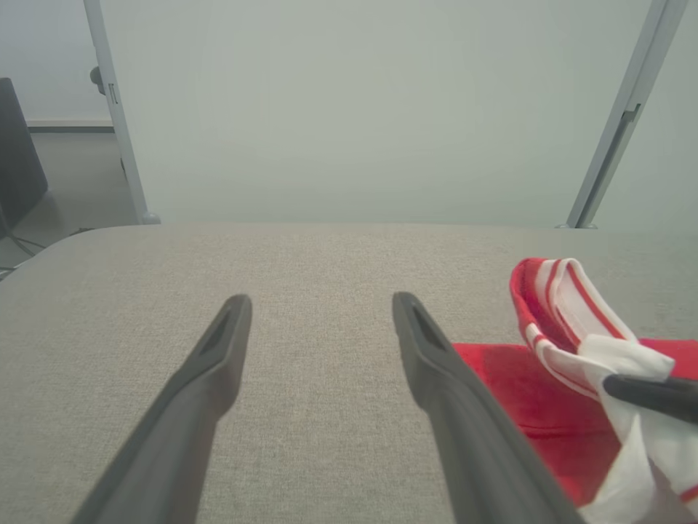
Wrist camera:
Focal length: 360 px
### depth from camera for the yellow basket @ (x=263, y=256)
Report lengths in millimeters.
No yellow basket in view, so I can't say.

### Estimate the distance from the camera to the point at (x=63, y=213). Report lengths in millimeters.
roughly 1388mm

### how far away is the point at (x=83, y=343) from the camera in this shot
Report lengths in millimeters.
roughly 265mm

### Find the garment. Give the pixel, then the depth in millimeters.
(x=504, y=371), 259mm

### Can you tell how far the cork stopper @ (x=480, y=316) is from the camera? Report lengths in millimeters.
I can't answer that: there isn't a cork stopper in the photo.

